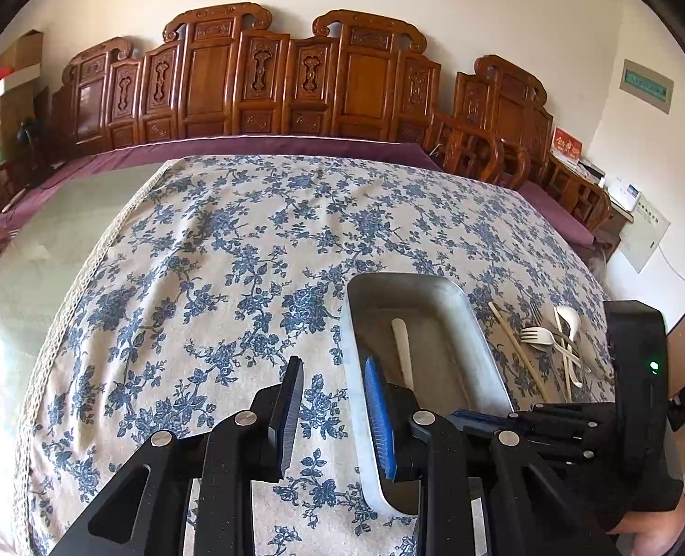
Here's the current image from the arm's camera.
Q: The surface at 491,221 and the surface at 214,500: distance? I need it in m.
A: 0.621 m
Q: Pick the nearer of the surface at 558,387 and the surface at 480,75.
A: the surface at 558,387
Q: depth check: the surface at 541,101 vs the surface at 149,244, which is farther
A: the surface at 541,101
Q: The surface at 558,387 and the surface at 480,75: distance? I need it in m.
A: 1.478 m
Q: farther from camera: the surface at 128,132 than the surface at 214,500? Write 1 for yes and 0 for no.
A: 1
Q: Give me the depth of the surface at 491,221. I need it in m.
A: 0.532 m
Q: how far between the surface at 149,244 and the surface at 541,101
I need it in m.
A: 1.895 m
